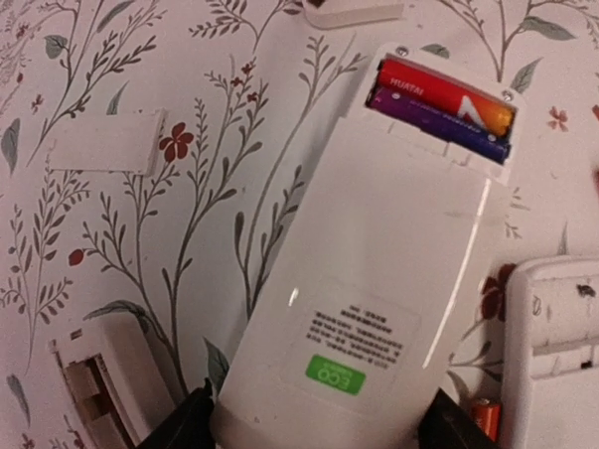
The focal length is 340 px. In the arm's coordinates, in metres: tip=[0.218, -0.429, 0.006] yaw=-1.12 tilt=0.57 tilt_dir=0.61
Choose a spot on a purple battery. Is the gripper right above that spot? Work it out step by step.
Purple battery: at (440, 124)
Spot straight below the gripper: (316, 405)
Error right in the picture ≈ 0.038 m
Error up in the picture ≈ 0.084 m
Picture right, in the arm's axes = (cos(yaw), sin(yaw)) = (cos(-1.12), sin(-1.12)) = (0.436, -0.900)
Picture up, in the arm's axes = (-sin(yaw), cos(yaw)) = (0.900, 0.436)
Move = error right × picture right + error up × picture up = 0.038 × (0.436, -0.900) + 0.084 × (0.900, 0.436) = (0.092, 0.002) m
New position = tip + move = (0.218, -0.429) + (0.092, 0.002) = (0.310, -0.427) m
Distance to move = √(0.092² + 0.002²) = 0.092 m
Lined up (within 0.02 m)? 0.092 ≥ 0.02, so no
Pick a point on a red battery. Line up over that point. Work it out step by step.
Red battery: at (435, 91)
Spot straight below the gripper: (316, 405)
Error right in the picture ≈ 0.038 m
Error up in the picture ≈ 0.095 m
Picture right, in the arm's axes = (cos(yaw), sin(yaw)) = (cos(-1.12), sin(-1.12)) = (0.436, -0.900)
Picture up, in the arm's axes = (-sin(yaw), cos(yaw)) = (0.900, 0.436)
Move = error right × picture right + error up × picture up = 0.038 × (0.436, -0.900) + 0.095 × (0.900, 0.436) = (0.102, 0.007) m
New position = tip + move = (0.218, -0.429) + (0.102, 0.007) = (0.320, -0.422) m
Distance to move = √(0.102² + 0.007²) = 0.102 m
Lined up to begin with (within 0.02 m)? 0.102 ≥ 0.02, so no
